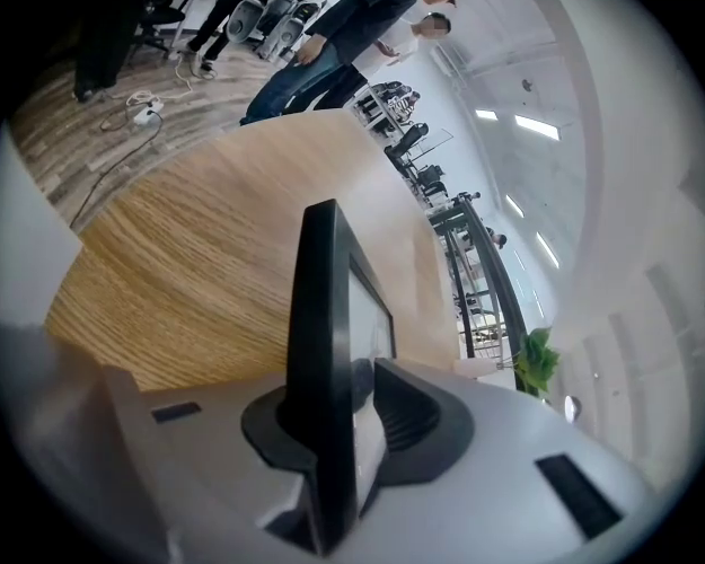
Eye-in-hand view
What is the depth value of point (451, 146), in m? 3.964
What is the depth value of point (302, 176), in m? 0.200
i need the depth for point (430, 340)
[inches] 15.4
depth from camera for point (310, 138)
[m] 0.234
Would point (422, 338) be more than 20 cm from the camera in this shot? yes
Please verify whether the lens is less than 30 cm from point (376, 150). no
